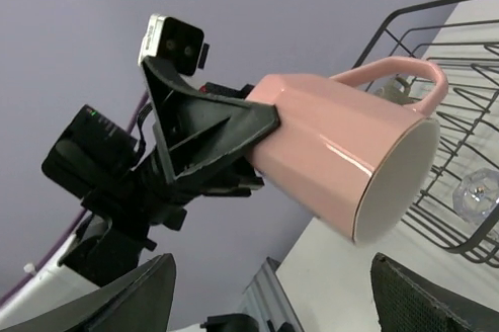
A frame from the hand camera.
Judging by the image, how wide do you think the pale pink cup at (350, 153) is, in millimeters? 107 mm.
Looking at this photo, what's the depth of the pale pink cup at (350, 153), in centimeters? 20 cm.
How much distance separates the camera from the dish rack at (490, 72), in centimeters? 53 cm.
